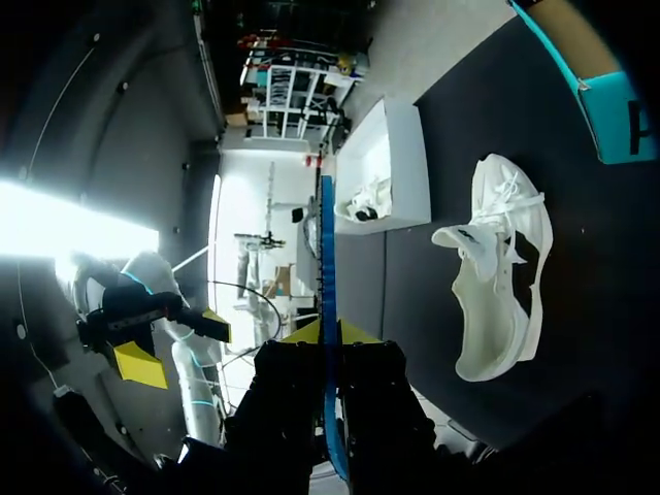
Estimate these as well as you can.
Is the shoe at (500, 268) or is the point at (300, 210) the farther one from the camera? My answer is the point at (300, 210).
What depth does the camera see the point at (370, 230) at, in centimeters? It's about 63.9cm away.
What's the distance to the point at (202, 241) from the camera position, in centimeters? Its depth is about 421.3cm.
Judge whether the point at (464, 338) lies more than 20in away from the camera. no
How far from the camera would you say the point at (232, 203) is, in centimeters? Roughly 453.9cm from the viewpoint.
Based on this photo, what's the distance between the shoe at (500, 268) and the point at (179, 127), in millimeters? I'd say 5014mm.
